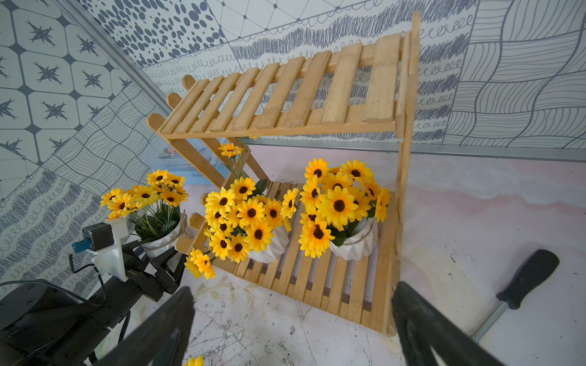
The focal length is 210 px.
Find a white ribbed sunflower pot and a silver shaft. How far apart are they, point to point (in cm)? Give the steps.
White ribbed sunflower pot: pixel (271, 253), depth ≈ 36.4 cm
Silver shaft: pixel (503, 306), depth ≈ 25.9 cm
Difference across the image ≈ 30.4 cm
Depth difference = 36.4 - 25.9 = 10.5 cm
Distance = sqrt(difference across the image^2 + depth difference^2) = sqrt(30.4^2 + 10.5^2) = 32.2 cm
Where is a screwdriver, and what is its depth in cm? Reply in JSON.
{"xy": [519, 285], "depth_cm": 25.8}
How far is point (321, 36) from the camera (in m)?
0.354
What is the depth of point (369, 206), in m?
0.236
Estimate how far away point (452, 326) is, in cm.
6.6
